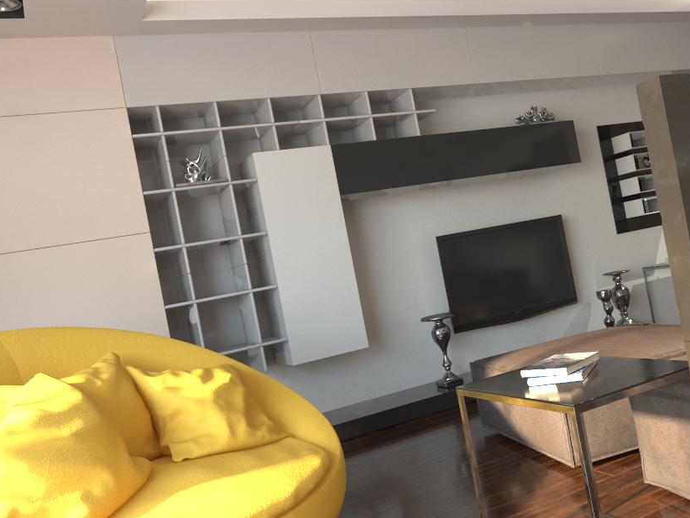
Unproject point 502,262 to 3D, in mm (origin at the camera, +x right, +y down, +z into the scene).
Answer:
(1142, 25, 5280)

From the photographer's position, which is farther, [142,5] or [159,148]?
[159,148]

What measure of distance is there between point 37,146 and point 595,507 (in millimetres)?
3430

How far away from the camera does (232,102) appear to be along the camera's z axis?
4515mm

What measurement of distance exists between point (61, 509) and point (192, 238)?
274cm

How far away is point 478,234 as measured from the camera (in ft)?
17.2

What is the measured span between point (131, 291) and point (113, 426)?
6.20 feet

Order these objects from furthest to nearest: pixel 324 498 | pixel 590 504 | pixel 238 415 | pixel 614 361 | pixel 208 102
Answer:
pixel 208 102
pixel 238 415
pixel 324 498
pixel 614 361
pixel 590 504

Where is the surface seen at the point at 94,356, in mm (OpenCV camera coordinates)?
(-943, 370, 2956)

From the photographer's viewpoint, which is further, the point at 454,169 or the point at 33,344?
the point at 454,169

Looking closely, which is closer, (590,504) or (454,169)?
(590,504)

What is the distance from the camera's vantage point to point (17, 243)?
4.01m

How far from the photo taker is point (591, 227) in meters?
5.75

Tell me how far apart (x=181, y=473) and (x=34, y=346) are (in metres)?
0.84

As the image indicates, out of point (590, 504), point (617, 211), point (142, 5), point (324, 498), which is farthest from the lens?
point (617, 211)

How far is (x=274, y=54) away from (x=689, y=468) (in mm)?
3364

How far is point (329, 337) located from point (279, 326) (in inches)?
12.4

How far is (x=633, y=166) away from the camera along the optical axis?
5.70m

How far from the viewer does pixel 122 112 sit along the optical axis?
4238 millimetres

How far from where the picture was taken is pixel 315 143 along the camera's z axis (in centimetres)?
483

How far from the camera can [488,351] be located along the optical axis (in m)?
5.33

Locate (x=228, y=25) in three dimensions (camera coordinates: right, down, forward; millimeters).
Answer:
(-659, -1343, 4364)

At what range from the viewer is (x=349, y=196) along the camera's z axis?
477 cm
